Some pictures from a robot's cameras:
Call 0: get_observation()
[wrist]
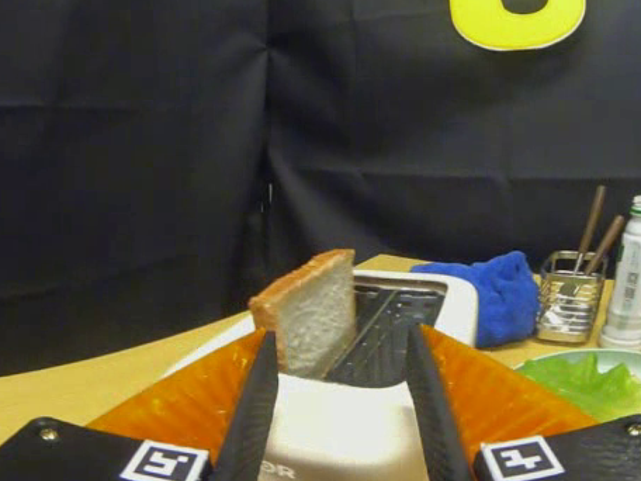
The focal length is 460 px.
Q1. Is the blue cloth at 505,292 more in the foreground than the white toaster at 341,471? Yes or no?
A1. No

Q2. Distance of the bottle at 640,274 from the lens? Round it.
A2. 40 cm

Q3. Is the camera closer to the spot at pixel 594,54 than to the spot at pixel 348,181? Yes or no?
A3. Yes

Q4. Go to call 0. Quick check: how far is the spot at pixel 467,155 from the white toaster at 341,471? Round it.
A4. 82 cm

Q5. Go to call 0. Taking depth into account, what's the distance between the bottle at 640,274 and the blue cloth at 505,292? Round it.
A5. 16 cm

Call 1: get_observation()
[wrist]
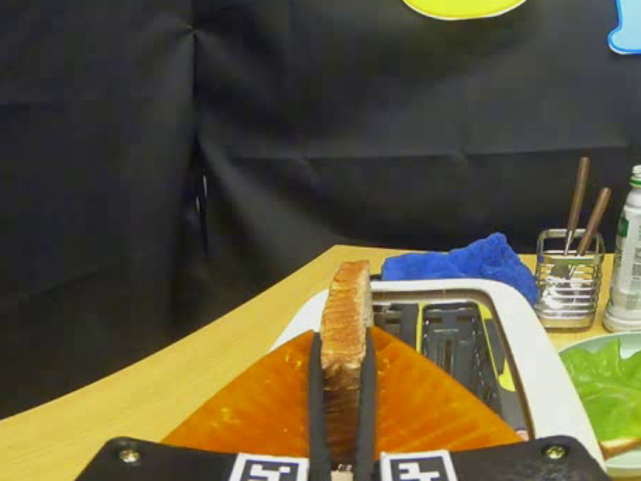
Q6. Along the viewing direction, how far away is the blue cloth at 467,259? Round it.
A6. 52 cm

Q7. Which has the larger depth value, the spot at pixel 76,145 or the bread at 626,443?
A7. The spot at pixel 76,145

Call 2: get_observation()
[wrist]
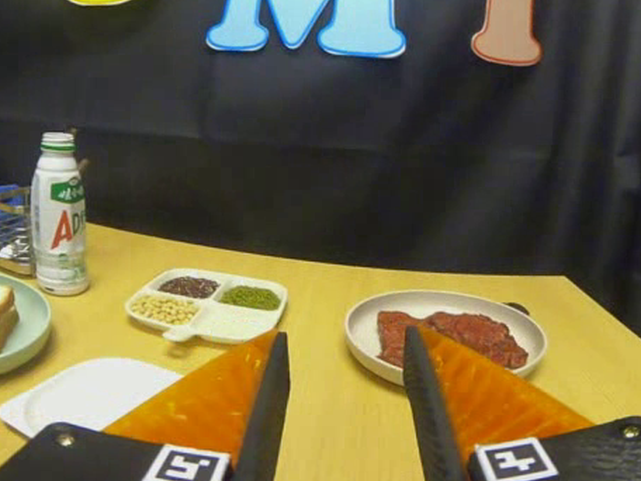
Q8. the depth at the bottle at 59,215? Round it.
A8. 45 cm

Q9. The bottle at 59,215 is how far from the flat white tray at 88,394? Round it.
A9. 25 cm

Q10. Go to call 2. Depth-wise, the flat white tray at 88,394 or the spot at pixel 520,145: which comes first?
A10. The flat white tray at 88,394

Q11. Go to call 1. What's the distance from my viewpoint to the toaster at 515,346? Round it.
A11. 18 cm

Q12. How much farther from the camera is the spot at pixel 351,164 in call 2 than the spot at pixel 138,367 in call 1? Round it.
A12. 37 cm

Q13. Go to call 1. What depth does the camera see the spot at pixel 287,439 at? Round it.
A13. 9 cm

